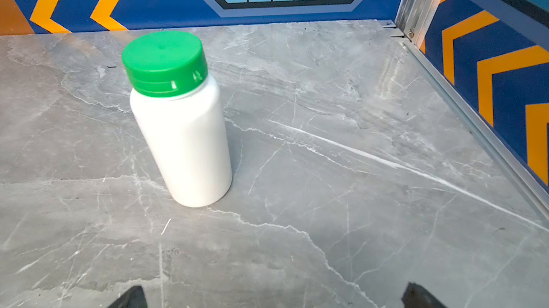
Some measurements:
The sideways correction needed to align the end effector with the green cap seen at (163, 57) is 5.2 centimeters to the left.
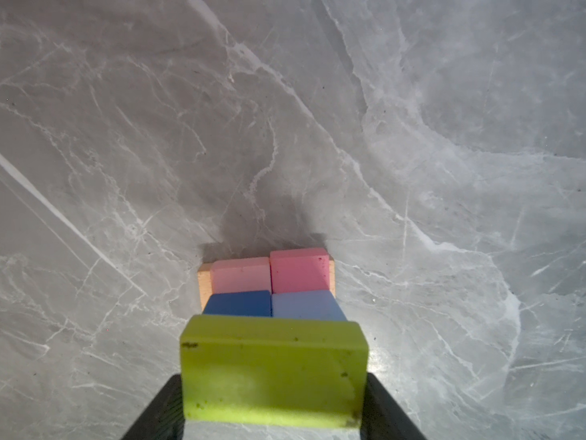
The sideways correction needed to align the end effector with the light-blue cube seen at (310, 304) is 1.8 centimeters to the right.
